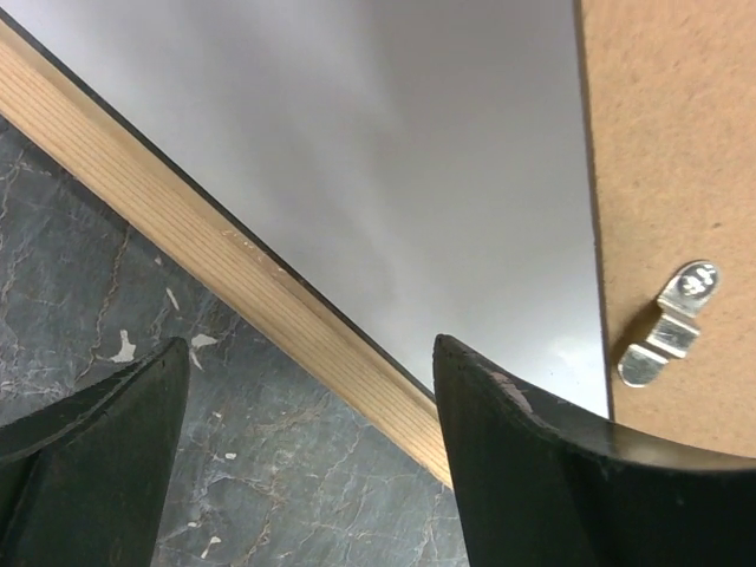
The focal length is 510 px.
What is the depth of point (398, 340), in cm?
19.0
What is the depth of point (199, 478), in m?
0.176
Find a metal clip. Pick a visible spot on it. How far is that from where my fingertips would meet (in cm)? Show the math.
Where the fingertips would meet: pixel (308, 349), depth ≈ 14.9 cm
Metal clip: pixel (695, 282), depth ≈ 7.8 cm
Ahead = object depth - fingertip depth = 7.8 - 14.9 = -7.1 cm
Right of the fingertips ≈ 6.1 cm
Down from the fingertips ≈ -1.9 cm
Straight-line distance = √(ahead² + right² + down²) = √((-7.1)² + 6.1² + (-1.9)²) = 9.6 cm
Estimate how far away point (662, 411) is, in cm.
8.8
